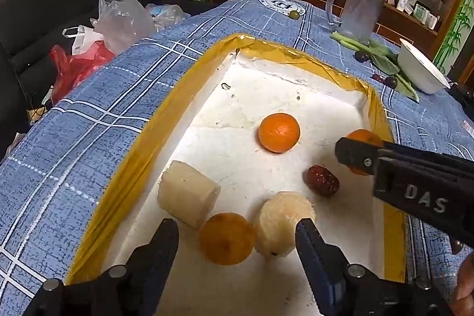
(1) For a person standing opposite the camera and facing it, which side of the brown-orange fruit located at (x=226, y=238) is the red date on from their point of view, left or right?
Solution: left
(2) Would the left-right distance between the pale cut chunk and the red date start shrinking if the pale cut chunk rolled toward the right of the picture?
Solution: yes
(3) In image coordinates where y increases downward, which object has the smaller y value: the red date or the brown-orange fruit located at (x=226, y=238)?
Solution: the red date
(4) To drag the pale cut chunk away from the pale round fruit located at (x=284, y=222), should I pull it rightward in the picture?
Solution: no
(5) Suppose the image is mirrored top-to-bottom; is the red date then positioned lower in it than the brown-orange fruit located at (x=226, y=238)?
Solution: yes
